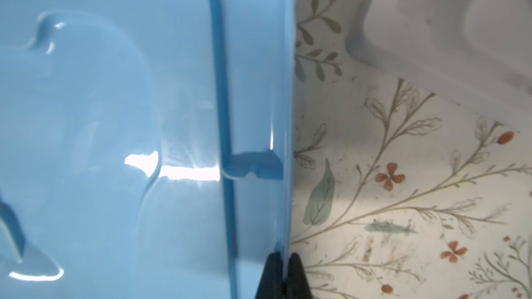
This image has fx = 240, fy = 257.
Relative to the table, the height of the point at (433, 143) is 0.0 cm.
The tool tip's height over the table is 2.8 cm.
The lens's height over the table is 10.2 cm.
